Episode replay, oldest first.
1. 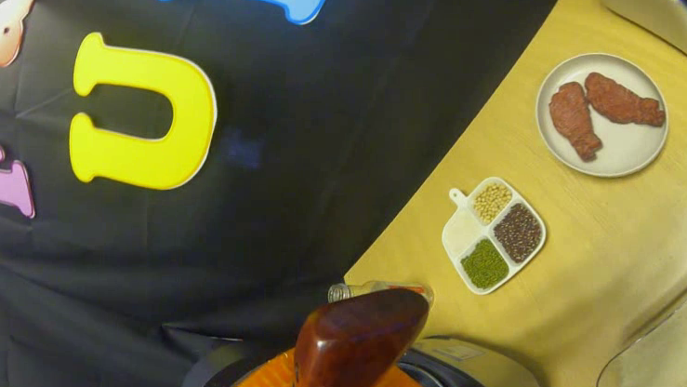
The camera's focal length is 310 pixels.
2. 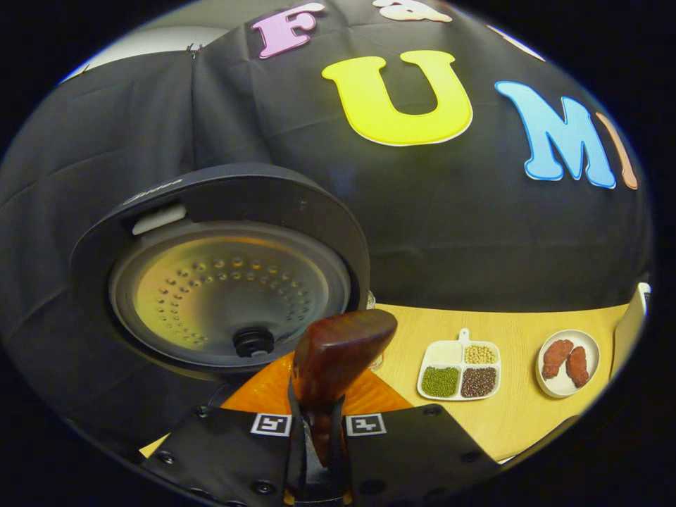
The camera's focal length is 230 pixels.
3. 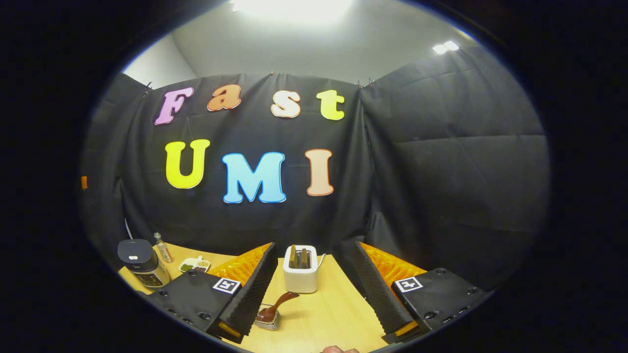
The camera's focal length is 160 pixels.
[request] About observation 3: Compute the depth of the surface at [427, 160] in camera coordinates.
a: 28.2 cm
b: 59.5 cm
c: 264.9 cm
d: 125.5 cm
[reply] b: 59.5 cm
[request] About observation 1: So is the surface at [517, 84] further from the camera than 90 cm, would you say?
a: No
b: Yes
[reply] a: No
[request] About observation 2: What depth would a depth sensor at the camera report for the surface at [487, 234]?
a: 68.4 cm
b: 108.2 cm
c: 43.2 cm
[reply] c: 43.2 cm
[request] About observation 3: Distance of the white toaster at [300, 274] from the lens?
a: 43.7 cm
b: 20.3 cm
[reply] a: 43.7 cm
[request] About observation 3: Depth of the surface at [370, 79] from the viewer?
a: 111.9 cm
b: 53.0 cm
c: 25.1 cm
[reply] a: 111.9 cm
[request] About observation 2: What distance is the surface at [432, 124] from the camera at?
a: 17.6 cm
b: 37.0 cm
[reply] b: 37.0 cm
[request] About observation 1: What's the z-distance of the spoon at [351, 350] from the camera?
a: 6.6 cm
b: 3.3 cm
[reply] a: 6.6 cm
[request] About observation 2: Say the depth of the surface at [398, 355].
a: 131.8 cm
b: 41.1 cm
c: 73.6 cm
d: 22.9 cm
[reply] b: 41.1 cm
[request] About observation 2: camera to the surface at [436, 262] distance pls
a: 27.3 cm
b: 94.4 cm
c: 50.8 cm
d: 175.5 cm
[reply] c: 50.8 cm
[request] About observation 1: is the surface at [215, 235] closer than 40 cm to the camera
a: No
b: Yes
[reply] a: No
